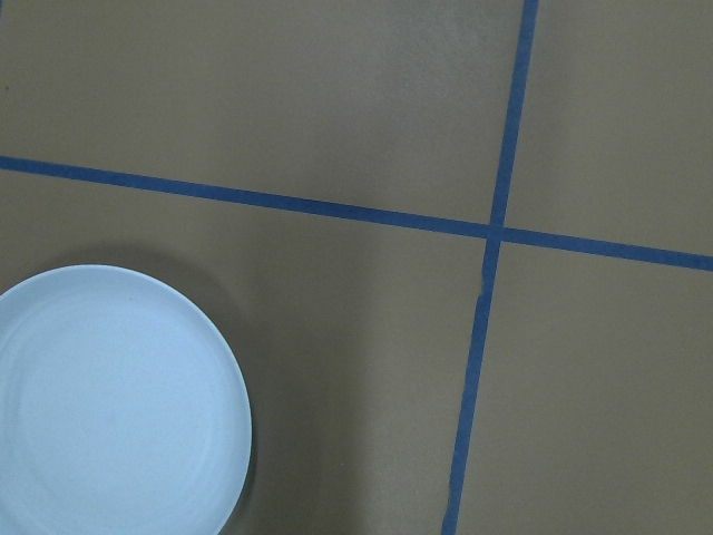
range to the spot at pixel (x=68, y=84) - 396 mm
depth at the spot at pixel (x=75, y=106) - 395 mm
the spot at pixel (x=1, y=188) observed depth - 400 mm
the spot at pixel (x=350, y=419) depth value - 377 mm
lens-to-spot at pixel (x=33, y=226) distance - 398 mm
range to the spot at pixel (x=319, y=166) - 380 mm
